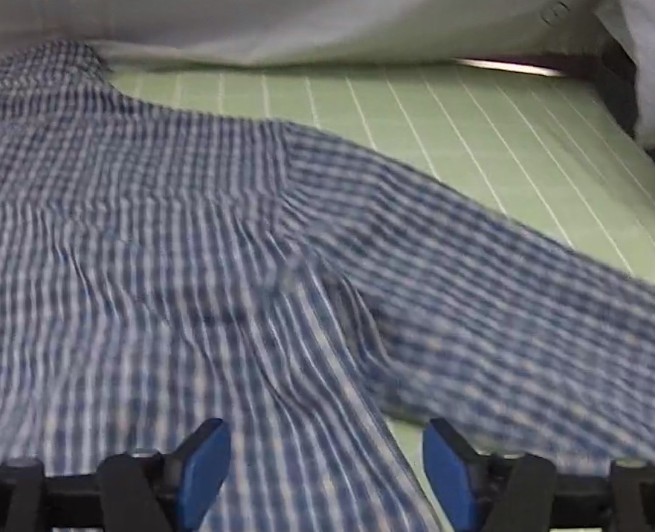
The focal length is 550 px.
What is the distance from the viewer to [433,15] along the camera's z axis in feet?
1.464

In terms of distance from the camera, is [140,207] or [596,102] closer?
[140,207]

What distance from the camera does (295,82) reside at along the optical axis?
0.479 meters

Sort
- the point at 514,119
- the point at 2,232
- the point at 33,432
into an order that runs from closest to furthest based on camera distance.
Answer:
the point at 33,432, the point at 2,232, the point at 514,119

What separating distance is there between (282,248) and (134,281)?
79 millimetres

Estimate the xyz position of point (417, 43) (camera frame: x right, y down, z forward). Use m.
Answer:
(0.081, -0.204, 0.475)

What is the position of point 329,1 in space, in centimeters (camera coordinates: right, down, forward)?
(0.1, -22.8, 44.0)

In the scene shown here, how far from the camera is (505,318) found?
0.282m

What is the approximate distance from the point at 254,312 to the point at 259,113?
0.222 metres

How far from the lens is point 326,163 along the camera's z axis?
1.157ft

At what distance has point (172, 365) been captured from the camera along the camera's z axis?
0.239m

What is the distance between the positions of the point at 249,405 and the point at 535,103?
41.2cm

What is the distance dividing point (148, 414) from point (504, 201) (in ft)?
0.915

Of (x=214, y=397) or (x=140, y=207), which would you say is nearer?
(x=214, y=397)

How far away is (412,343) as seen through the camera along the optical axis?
26.4cm

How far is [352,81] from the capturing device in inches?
19.17

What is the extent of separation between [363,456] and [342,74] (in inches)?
14.84

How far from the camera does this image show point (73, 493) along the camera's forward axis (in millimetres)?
85

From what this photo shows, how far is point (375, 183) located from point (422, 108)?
0.159m

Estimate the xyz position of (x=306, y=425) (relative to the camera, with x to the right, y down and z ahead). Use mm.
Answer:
(-9, 68, 230)

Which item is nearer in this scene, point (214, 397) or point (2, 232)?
point (214, 397)

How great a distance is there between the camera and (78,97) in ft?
1.338

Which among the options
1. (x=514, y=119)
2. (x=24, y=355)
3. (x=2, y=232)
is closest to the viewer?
(x=24, y=355)
